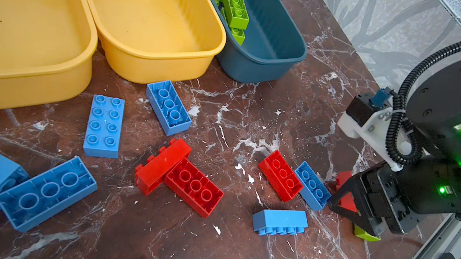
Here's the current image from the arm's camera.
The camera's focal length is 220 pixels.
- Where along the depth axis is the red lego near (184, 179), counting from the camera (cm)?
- 26.6 cm
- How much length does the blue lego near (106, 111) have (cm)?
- 6.7 cm
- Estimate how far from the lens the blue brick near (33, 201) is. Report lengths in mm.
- 196 mm
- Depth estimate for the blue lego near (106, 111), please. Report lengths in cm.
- 25.2 cm
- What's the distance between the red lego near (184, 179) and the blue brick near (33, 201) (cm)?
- 13.6 cm
